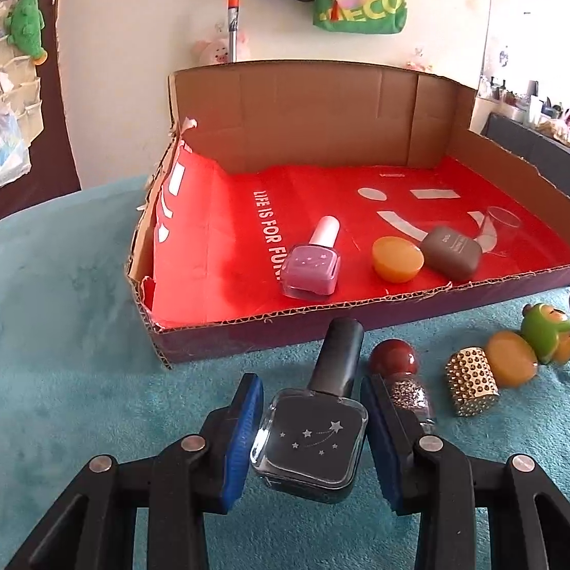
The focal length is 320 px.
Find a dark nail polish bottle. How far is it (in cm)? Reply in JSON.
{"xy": [308, 443], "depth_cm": 9.2}
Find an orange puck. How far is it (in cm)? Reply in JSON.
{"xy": [396, 257], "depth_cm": 20.8}
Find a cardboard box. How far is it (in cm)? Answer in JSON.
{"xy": [262, 116], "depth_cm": 30.3}
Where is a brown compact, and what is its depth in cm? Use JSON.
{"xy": [451, 253], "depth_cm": 21.8}
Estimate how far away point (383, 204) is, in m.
0.303
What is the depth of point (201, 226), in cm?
22.5
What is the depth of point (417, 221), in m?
0.284
